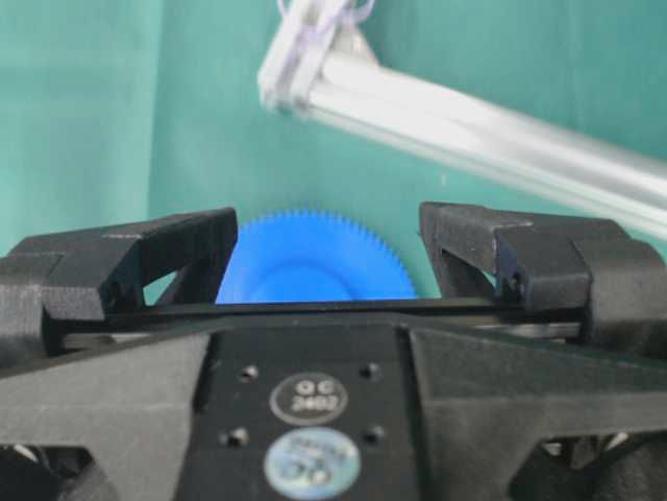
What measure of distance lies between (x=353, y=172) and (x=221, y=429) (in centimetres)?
29.7

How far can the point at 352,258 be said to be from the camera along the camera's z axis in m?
0.35

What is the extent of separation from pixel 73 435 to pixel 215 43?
1.087 ft

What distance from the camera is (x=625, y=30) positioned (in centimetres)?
39.4

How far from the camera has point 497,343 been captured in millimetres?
98

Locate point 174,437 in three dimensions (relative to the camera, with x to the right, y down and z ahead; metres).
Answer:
(-0.019, 0.022, 0.085)

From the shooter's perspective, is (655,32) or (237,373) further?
(655,32)

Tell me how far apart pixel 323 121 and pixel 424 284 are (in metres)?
0.10

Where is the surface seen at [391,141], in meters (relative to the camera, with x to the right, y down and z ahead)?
(0.033, -0.064, 0.365)

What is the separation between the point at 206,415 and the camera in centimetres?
8.5

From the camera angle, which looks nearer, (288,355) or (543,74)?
(288,355)

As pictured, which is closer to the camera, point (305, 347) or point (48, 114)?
point (305, 347)

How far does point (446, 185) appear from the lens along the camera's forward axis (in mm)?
367

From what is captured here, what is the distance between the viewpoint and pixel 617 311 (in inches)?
4.59

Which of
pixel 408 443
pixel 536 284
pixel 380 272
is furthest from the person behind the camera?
pixel 380 272

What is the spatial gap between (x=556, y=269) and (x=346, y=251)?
23.4 cm

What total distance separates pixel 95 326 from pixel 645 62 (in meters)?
0.37

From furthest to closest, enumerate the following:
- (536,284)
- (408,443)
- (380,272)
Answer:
(380,272), (536,284), (408,443)

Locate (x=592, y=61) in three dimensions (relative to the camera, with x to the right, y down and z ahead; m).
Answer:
(0.152, -0.115, 0.392)

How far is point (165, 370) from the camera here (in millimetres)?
93

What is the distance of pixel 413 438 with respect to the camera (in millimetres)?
80

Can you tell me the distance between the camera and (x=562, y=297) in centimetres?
12.0
